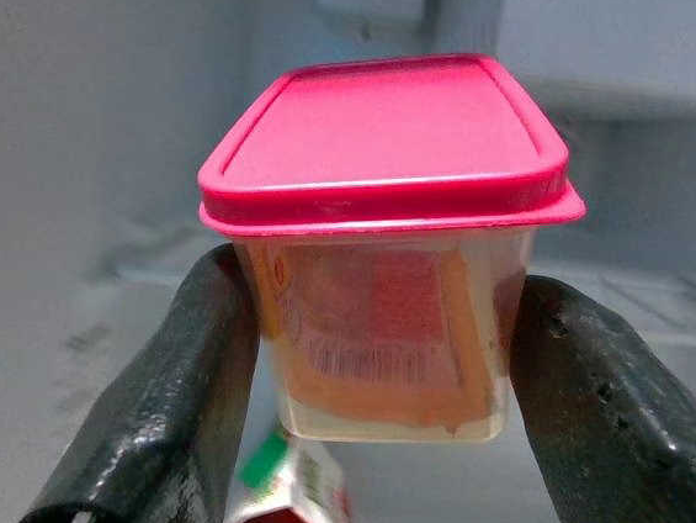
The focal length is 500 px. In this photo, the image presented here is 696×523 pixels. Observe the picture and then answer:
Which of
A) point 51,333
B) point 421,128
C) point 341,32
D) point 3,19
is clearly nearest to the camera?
point 421,128

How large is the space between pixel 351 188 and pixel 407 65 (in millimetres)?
77

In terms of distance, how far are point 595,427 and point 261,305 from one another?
0.057 m

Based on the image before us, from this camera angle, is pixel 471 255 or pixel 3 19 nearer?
pixel 471 255

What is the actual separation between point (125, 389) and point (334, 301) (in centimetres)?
3.8

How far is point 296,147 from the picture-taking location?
0.091m

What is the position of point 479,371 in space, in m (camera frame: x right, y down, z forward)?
(0.025, 0.021, 0.097)

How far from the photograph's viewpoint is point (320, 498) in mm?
252

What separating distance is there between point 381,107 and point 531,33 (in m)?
0.137

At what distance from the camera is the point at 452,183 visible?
0.070m

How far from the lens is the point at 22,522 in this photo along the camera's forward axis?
0.054 m

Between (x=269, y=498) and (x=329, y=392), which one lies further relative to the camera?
(x=269, y=498)

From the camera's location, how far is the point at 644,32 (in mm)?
203

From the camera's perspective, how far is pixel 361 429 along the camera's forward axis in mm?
115

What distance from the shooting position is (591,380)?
68 mm

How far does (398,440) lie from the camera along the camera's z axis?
0.116 meters

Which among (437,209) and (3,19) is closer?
(437,209)

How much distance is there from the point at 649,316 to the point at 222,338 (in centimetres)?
32.0

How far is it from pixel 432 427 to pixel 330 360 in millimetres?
30

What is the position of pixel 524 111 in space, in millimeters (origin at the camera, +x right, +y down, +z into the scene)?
(34, -29, 96)

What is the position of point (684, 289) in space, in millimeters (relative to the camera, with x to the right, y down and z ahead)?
(231, 19, 342)

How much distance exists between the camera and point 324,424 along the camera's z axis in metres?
0.115

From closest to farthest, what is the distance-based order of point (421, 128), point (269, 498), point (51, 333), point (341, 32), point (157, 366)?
point (157, 366) < point (421, 128) < point (51, 333) < point (269, 498) < point (341, 32)
